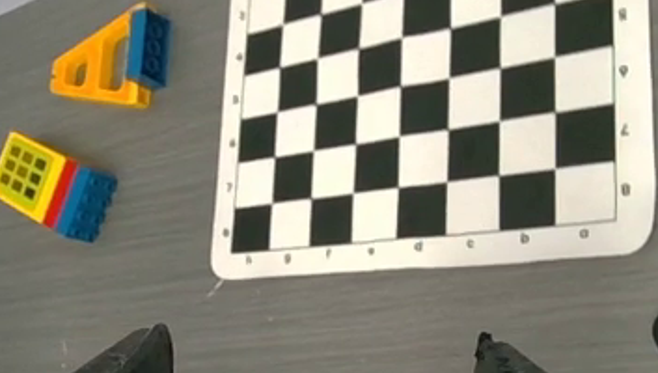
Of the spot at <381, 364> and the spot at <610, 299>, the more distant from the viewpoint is the spot at <381, 364>.
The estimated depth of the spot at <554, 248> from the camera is 0.495 m.
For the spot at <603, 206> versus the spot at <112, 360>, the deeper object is the spot at <603, 206>.
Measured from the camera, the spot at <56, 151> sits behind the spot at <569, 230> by 0.253 m.
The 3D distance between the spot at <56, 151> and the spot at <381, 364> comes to 0.381 m.
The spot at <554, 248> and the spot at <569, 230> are 0.014 m apart.
